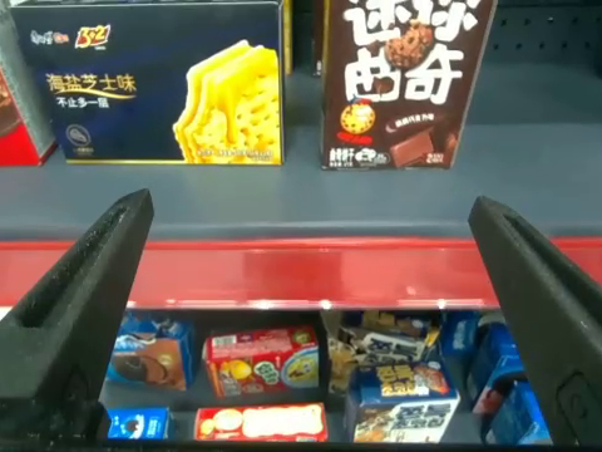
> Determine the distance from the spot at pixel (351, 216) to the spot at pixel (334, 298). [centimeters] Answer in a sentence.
Between the spot at pixel (351, 216) and the spot at pixel (334, 298), the distance is 4.8 cm.
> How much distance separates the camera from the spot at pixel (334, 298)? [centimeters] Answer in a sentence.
From the viewpoint of this photo, the spot at pixel (334, 298) is 23.8 cm away.
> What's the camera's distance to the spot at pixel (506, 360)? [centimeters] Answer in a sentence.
The spot at pixel (506, 360) is at a depth of 50.7 cm.
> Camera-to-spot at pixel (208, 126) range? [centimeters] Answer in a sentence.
By my estimate, the spot at pixel (208, 126) is 26.7 cm from the camera.
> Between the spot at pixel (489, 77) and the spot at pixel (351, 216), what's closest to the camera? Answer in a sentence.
The spot at pixel (489, 77) and the spot at pixel (351, 216) differ in depth, and the closer of them is the spot at pixel (351, 216).
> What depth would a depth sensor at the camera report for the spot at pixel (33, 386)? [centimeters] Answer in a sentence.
The distance between the camera and the spot at pixel (33, 386) comes out to 6.3 cm.
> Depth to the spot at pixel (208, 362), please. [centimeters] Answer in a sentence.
From where the picture was taken, the spot at pixel (208, 362) is about 54.3 cm away.
